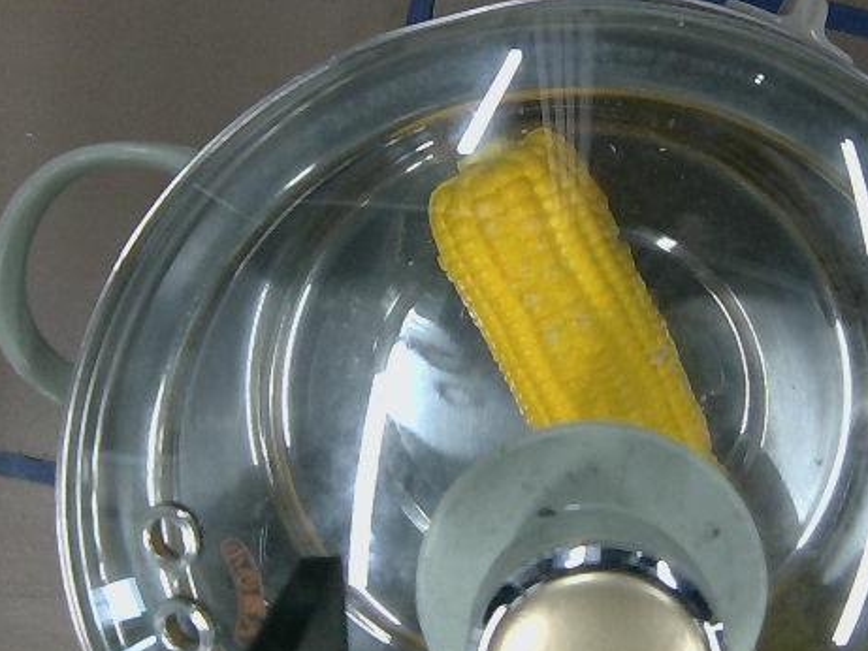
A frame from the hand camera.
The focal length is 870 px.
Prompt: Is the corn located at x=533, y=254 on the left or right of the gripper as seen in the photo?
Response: left

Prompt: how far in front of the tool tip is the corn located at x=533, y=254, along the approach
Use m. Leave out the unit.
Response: 0.080

